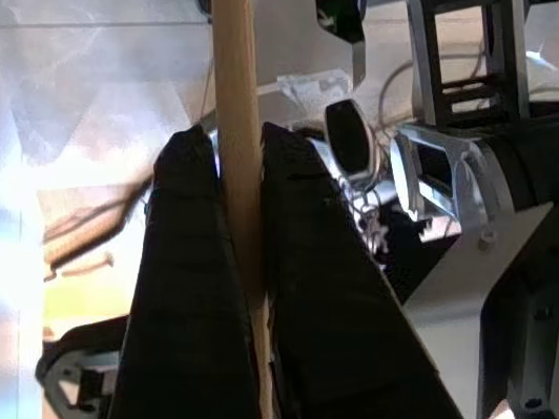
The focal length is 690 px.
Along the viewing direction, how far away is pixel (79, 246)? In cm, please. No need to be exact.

That's 192 centimeters.

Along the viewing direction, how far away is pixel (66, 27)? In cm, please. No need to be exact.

That's 109 centimeters.

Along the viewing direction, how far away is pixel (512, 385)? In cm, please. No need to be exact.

That's 47 centimeters.

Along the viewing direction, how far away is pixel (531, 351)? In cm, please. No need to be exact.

That's 44 centimeters.

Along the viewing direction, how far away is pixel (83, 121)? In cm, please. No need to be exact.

That's 135 centimeters.

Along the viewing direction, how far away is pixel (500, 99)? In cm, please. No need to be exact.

That's 83 centimeters.

